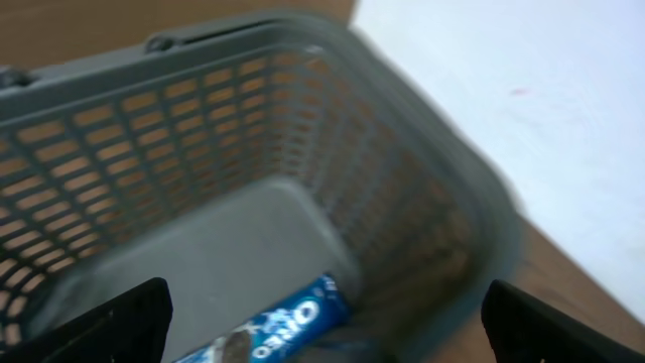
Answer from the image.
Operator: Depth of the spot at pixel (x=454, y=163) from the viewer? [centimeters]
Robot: The estimated depth of the spot at pixel (x=454, y=163) from the camera is 26.4 cm.
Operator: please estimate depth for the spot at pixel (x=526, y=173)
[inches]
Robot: From where the picture was taken, the spot at pixel (x=526, y=173) is about 21.3 in away.
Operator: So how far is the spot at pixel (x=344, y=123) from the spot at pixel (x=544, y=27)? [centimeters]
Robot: The actual distance between the spot at pixel (x=344, y=123) and the spot at pixel (x=544, y=27) is close to 31.1 cm.
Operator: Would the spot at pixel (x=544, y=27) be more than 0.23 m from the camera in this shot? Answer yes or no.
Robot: yes
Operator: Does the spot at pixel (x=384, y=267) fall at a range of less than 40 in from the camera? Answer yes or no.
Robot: yes
